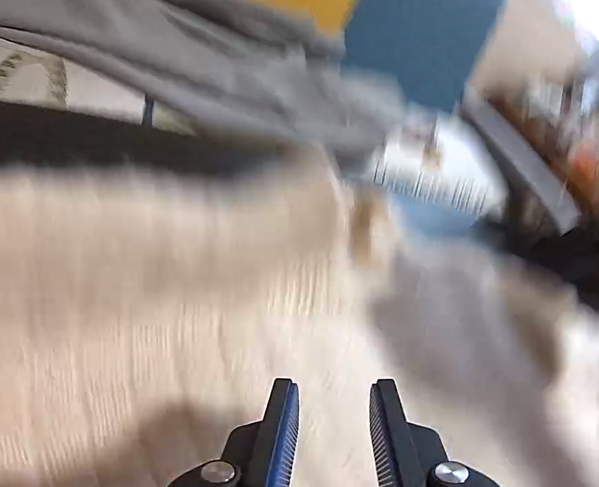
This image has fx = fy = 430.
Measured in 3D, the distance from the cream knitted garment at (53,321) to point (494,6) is 103.4 centimetres.
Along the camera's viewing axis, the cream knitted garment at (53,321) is 14.9 centimetres out.
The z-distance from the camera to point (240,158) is 31.2 centimetres.
